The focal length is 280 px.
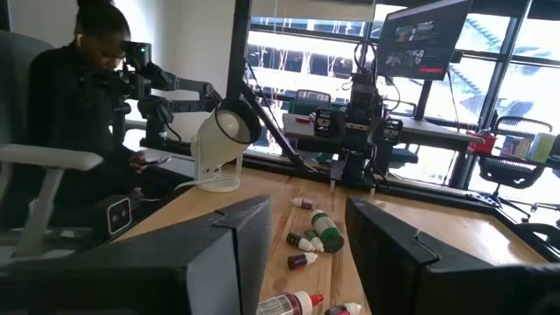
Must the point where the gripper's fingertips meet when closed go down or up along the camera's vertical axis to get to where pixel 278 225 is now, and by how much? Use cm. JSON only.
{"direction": "down", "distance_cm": 10.7}

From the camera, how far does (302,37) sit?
337.9 cm

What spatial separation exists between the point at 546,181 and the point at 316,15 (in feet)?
10.26

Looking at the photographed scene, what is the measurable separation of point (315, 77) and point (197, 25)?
59.51 inches

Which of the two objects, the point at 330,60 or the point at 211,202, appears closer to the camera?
the point at 211,202

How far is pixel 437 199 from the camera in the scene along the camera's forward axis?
29.45 inches

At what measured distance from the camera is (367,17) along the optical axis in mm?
3223

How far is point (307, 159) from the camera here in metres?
0.92

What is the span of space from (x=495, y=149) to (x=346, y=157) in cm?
207.1

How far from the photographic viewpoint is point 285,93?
3551mm

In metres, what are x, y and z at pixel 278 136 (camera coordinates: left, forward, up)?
(0.020, 0.798, 0.057)

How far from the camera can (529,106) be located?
10.453 feet

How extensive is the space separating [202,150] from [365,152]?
416 millimetres

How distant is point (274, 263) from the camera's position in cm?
41.4

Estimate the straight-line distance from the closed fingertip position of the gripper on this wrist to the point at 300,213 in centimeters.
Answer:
48.2

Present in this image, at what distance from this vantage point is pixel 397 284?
0.07 metres

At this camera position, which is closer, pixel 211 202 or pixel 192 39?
pixel 211 202

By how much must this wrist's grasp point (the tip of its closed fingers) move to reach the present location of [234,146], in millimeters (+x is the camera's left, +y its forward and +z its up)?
(115, 461, 40)

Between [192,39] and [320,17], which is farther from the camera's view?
[320,17]

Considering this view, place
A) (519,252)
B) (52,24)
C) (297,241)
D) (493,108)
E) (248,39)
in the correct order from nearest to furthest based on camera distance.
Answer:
(297,241) → (519,252) → (248,39) → (52,24) → (493,108)

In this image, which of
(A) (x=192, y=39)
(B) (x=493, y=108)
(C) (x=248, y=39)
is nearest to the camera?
(C) (x=248, y=39)

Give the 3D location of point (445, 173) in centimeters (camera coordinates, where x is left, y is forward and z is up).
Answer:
(-180.5, 318.7, -18.6)

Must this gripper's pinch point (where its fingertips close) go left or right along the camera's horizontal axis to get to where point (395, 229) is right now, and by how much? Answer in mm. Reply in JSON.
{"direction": "right", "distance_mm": 19}

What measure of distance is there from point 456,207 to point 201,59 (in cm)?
236.0

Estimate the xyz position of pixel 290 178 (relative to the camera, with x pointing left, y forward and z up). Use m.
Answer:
(-0.012, 0.787, -0.057)

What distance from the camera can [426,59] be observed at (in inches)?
45.67

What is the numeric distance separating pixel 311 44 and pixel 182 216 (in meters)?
3.26
